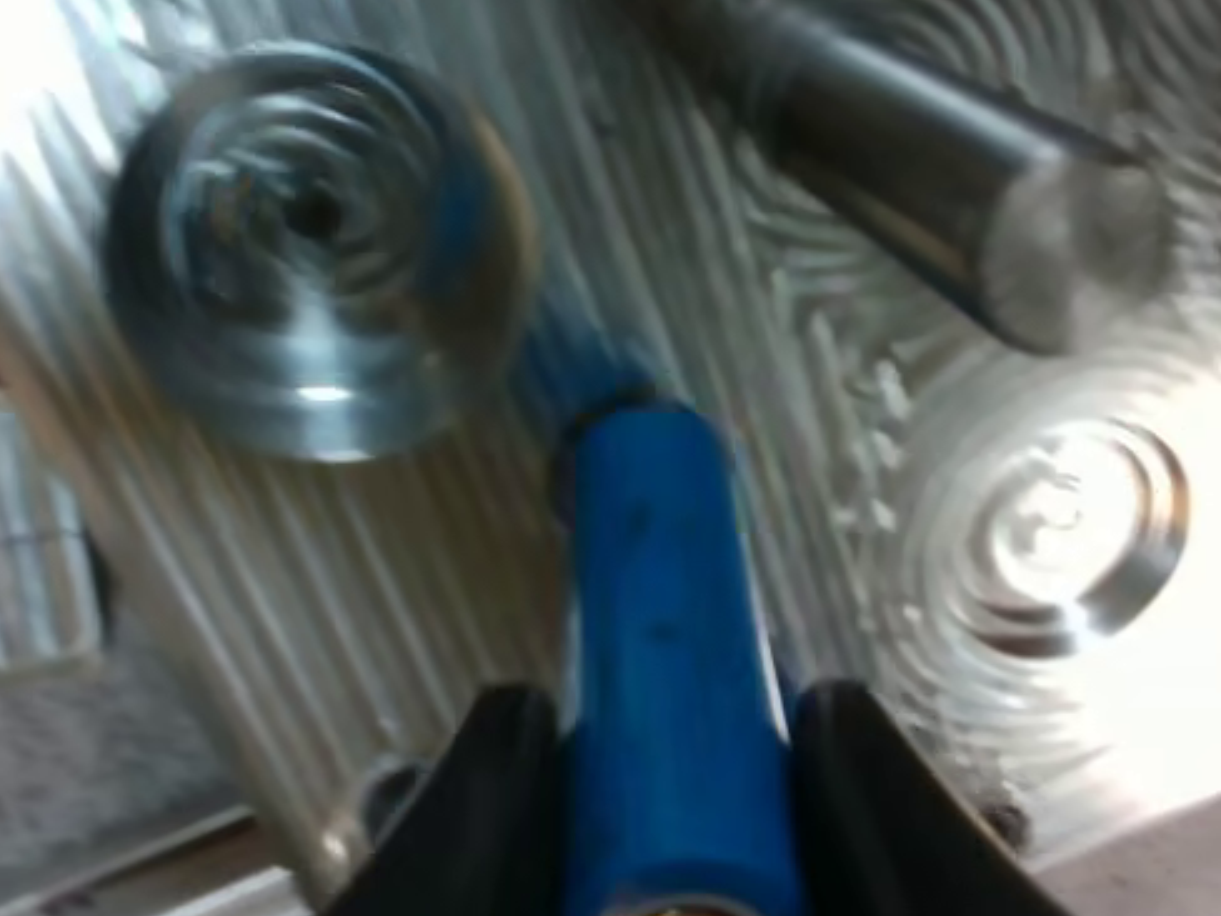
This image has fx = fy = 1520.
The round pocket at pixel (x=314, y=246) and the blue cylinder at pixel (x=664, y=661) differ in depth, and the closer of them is the blue cylinder.
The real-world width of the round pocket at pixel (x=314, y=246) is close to 4.0 cm.
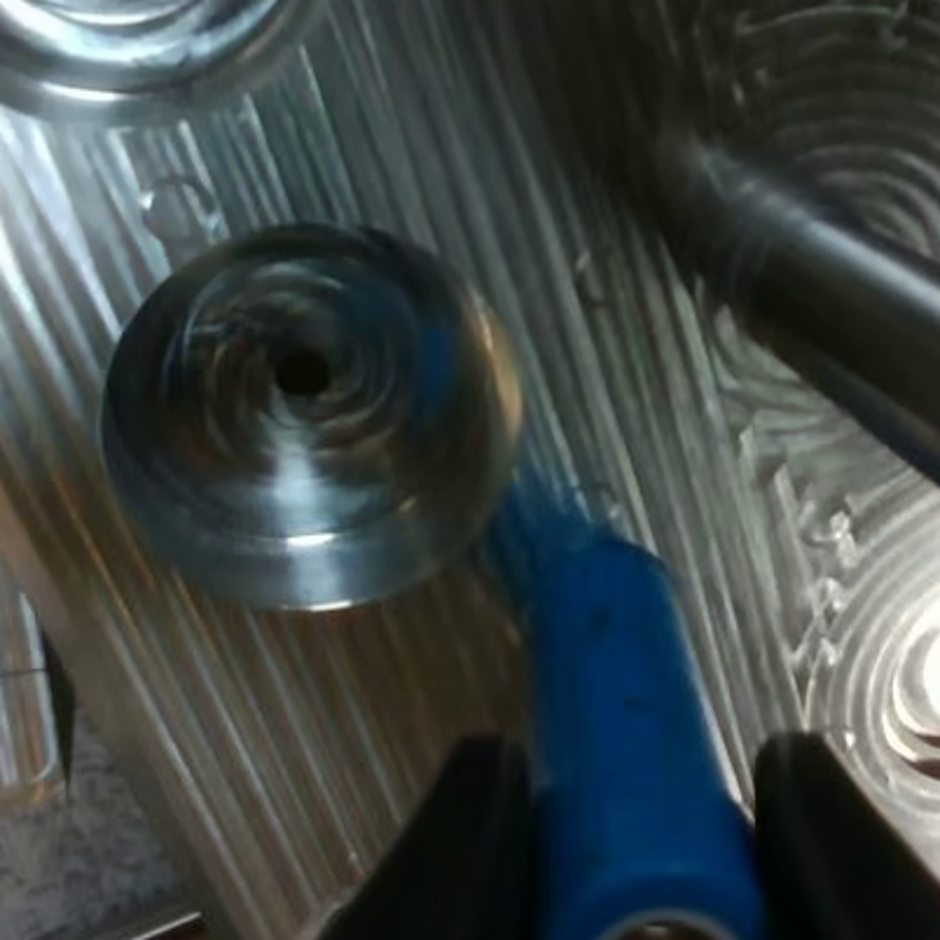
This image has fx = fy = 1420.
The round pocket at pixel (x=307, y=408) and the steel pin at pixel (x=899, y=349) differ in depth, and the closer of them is the steel pin.
